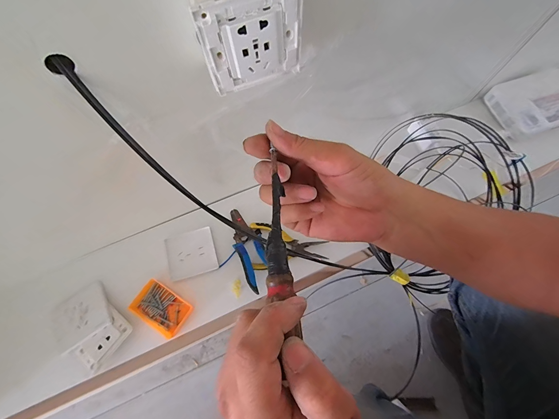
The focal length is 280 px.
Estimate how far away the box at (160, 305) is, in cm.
50.4
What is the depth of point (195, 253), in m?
0.542
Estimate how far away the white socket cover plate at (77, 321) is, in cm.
49.1
